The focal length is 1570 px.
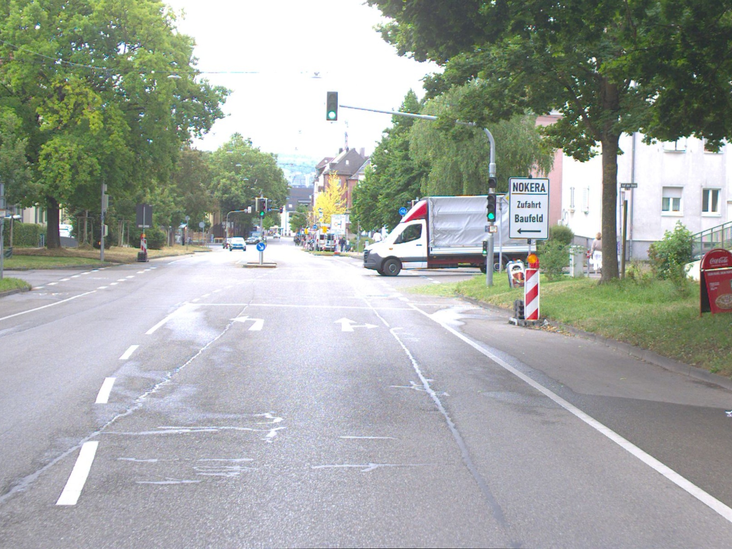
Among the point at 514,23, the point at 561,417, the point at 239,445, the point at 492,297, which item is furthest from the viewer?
the point at 492,297

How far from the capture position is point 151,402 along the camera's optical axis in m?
15.8

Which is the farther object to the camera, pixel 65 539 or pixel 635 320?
pixel 635 320

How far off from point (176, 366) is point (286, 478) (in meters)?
10.2

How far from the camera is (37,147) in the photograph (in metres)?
66.0

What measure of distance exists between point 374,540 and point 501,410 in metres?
7.25

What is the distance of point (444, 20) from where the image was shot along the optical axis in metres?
21.3

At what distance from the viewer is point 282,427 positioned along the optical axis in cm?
1371

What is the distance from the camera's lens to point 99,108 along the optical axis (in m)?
70.5

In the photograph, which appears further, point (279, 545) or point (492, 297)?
point (492, 297)

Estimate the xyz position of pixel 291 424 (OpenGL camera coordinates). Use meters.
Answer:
(-0.68, -1.35, -14.22)

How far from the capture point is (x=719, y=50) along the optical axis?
27.5 m

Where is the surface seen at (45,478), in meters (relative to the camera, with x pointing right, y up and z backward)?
(-2.16, -1.36, -10.61)

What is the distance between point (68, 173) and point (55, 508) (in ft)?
200

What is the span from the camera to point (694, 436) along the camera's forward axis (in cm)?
1331

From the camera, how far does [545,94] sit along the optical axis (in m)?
39.9

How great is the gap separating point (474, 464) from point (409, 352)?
12.5 metres

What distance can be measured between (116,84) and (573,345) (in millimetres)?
50718

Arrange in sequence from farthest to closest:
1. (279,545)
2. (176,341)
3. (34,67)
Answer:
(34,67)
(176,341)
(279,545)

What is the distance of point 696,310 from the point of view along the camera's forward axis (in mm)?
27268

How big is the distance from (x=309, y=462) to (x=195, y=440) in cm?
152

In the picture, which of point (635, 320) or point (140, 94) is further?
point (140, 94)

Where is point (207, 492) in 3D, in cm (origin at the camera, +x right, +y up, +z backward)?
(-101, -138, -1006)
